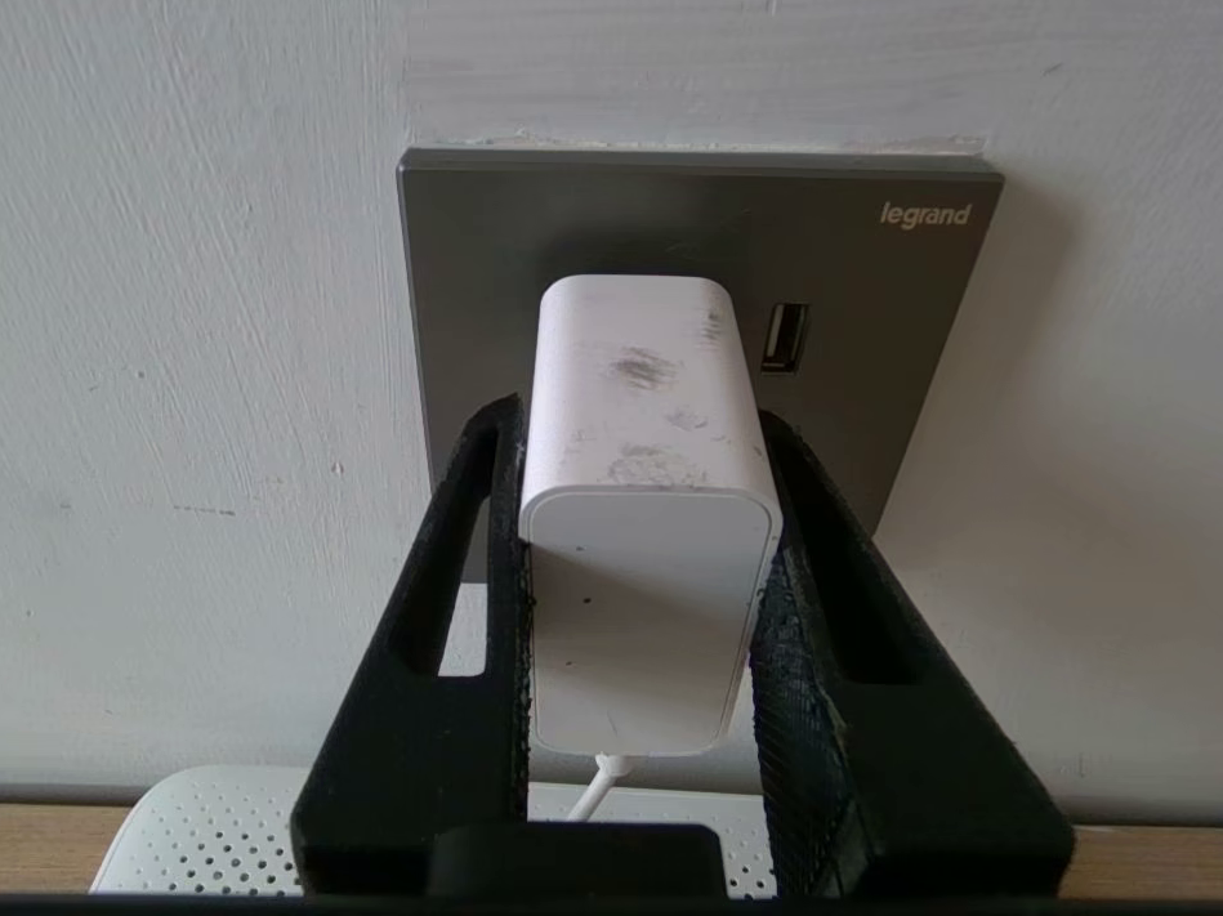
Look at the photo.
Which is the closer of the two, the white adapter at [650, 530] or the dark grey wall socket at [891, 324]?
white adapter
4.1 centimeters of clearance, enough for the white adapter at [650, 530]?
yes
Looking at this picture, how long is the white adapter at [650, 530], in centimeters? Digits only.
7.1
